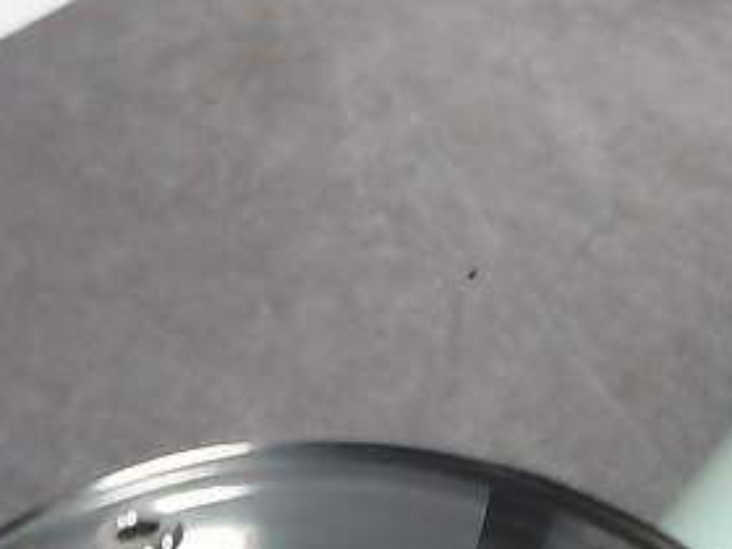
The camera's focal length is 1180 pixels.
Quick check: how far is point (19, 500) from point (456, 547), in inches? 8.5 in
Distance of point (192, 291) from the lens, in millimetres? 451 mm
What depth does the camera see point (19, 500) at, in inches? 14.5 in
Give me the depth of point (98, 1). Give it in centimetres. 62.9 cm
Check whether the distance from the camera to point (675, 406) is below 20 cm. no
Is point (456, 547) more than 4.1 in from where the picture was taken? yes
